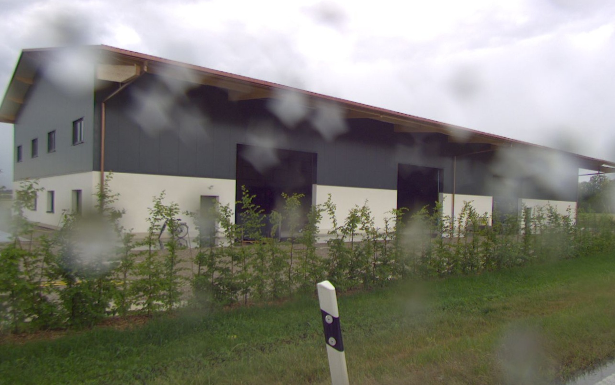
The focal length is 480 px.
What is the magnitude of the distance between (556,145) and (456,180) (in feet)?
31.5

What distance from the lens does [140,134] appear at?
23.3 m

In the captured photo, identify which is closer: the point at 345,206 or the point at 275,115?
the point at 275,115

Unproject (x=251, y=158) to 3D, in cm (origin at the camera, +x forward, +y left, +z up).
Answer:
(5316, 626, 362)

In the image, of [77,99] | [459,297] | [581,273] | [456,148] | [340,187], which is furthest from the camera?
[456,148]

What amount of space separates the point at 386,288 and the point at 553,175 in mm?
49955

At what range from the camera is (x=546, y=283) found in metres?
12.0

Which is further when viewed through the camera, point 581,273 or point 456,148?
point 456,148

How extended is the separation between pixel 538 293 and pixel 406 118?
19.7 meters

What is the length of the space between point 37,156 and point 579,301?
32156 mm

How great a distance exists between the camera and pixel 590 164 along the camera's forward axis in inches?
2228

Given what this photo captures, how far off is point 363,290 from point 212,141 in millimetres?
18049

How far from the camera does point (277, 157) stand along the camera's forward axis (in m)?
55.4

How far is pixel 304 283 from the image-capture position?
883 centimetres

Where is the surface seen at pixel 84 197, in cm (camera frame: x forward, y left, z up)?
(2268, 1053, -24)

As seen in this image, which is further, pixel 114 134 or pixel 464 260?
pixel 114 134

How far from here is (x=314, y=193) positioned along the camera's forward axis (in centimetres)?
3061

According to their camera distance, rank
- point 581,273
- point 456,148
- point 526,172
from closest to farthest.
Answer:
point 581,273 < point 456,148 < point 526,172

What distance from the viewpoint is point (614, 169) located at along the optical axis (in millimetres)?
54428

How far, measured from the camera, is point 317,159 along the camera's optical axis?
3047cm

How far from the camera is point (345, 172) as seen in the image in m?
32.0

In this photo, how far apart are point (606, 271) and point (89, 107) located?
21673mm

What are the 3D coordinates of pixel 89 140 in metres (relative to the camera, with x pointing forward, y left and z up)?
(22.22, 10.07, 2.28)
